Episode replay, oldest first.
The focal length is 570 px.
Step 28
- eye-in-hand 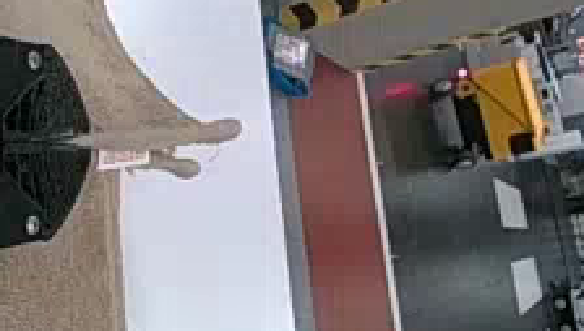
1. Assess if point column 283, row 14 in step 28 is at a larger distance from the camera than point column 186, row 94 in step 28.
yes
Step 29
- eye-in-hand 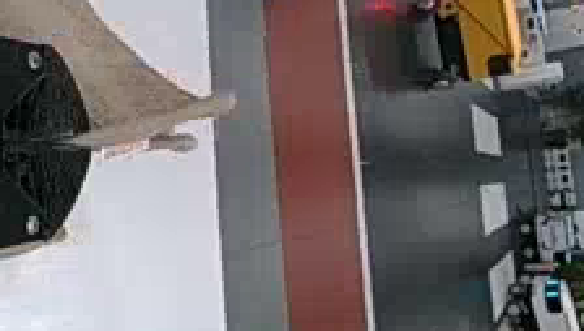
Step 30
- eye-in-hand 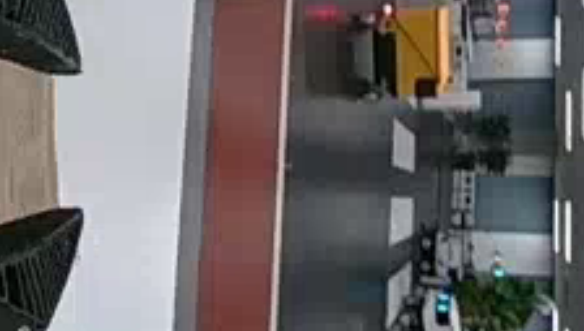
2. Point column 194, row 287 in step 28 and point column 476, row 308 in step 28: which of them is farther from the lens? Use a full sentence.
Of point column 194, row 287 in step 28 and point column 476, row 308 in step 28, the one with the larger depth is point column 476, row 308 in step 28.
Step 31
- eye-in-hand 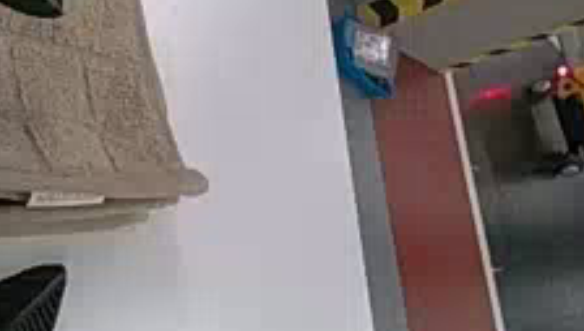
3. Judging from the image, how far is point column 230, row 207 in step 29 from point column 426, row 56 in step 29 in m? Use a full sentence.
The distance separating point column 230, row 207 in step 29 and point column 426, row 56 in step 29 is roughly 3.41 m.
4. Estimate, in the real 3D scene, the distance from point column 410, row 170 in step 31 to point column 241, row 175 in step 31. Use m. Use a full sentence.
A string stretched from point column 410, row 170 in step 31 to point column 241, row 175 in step 31 would measure 2.31 m.
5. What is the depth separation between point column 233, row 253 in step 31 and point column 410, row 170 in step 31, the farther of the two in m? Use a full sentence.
The extra depth of point column 410, row 170 in step 31 over point column 233, row 253 in step 31 is 2.26 m.
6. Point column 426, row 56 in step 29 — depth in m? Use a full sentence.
Judging by eye, point column 426, row 56 in step 29 is 5.03 m from the camera.
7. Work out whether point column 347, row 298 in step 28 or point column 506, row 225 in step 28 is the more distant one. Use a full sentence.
Of the pair point column 347, row 298 in step 28 and point column 506, row 225 in step 28, the one farther out is point column 506, row 225 in step 28.
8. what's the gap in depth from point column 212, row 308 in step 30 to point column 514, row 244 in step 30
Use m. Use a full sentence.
From the camera, point column 514, row 244 in step 30 is more distant than point column 212, row 308 in step 30 by 10.47 m.
